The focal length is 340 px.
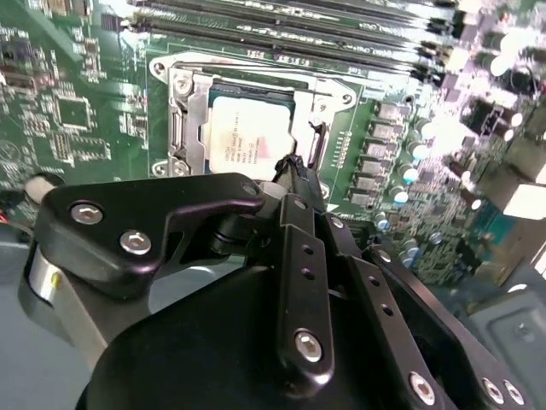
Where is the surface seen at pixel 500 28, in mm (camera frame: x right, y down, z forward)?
(107, -81, 157)

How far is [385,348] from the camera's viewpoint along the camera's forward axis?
0.073 m

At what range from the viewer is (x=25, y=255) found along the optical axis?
0.211 metres

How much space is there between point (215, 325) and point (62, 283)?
3.5 cm

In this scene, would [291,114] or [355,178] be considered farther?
[355,178]

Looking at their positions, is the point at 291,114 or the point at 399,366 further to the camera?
the point at 291,114

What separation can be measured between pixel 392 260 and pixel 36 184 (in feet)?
0.644

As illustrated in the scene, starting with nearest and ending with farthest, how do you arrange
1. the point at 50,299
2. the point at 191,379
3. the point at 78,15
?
the point at 191,379 < the point at 50,299 < the point at 78,15

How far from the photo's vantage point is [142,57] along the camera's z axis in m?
0.163

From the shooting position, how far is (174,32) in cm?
15.6

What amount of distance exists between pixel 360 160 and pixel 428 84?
5.1cm

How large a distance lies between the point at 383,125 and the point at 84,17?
152 millimetres

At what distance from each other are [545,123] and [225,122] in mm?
163

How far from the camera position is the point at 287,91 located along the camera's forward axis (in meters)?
0.166

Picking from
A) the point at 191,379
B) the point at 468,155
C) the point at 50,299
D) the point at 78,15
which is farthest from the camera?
the point at 468,155

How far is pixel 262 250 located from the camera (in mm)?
110

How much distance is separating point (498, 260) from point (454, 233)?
0.029 m

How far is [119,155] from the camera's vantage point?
0.626ft

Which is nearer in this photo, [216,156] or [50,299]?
[50,299]

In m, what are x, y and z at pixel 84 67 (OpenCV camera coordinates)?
(-0.093, -0.066, 0.166)

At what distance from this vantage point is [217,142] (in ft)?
0.585

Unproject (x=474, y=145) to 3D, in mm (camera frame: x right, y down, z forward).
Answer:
(114, -32, 188)

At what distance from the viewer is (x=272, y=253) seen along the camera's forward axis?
99 millimetres
